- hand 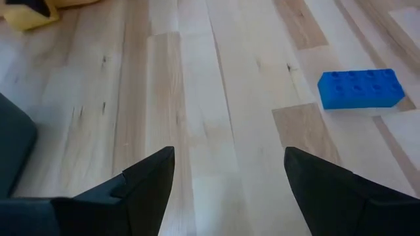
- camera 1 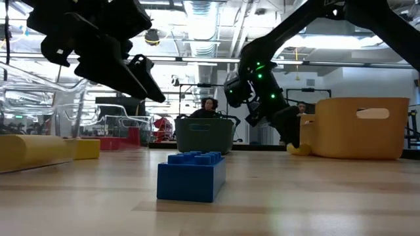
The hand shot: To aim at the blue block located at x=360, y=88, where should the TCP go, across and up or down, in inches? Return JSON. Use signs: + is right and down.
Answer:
{"right_in": 5.0, "down_in": -0.6}
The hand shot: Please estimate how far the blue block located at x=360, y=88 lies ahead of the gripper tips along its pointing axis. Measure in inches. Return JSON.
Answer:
{"result_in": 3.8}
